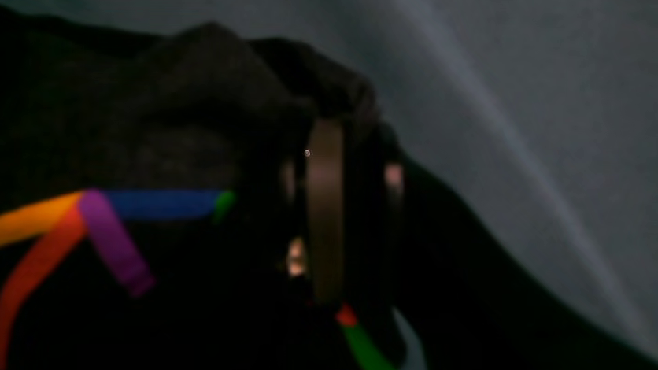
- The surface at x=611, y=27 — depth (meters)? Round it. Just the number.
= 0.11
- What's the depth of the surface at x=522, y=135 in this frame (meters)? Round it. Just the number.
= 0.11
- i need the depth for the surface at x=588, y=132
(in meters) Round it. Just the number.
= 0.11
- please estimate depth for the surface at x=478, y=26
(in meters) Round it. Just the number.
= 0.12
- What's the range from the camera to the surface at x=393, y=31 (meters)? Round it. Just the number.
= 0.13
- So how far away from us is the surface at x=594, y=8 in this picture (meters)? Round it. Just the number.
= 0.11
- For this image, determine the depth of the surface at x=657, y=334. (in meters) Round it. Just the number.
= 0.10
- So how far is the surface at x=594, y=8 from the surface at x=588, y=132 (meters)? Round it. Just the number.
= 0.03
